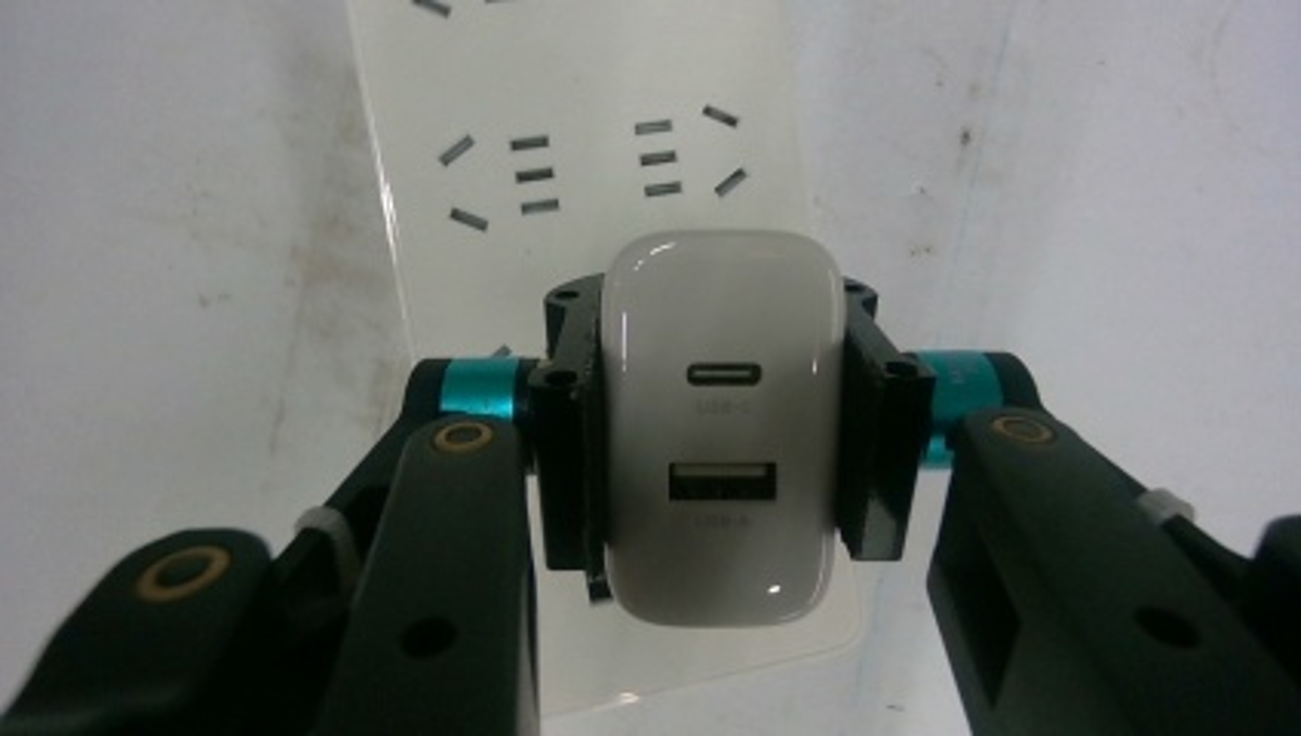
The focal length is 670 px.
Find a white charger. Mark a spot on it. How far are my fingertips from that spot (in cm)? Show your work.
Where the fingertips would meet: pixel (702, 406), depth ≈ 11.2 cm
White charger: pixel (725, 299), depth ≈ 9.3 cm
Ahead = object depth - fingertip depth = 9.3 - 11.2 = -1.9 cm
Right of the fingertips ≈ 0.2 cm
Down from the fingertips ≈ -1.6 cm
Distance = sqrt(ahead^2 + right^2 + down^2) = sqrt((-1.9)^2 + 0.2^2 + (-1.6)^2) = 2.5 cm
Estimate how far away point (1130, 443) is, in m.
0.187
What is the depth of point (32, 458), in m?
0.151
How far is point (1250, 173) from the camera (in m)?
0.188
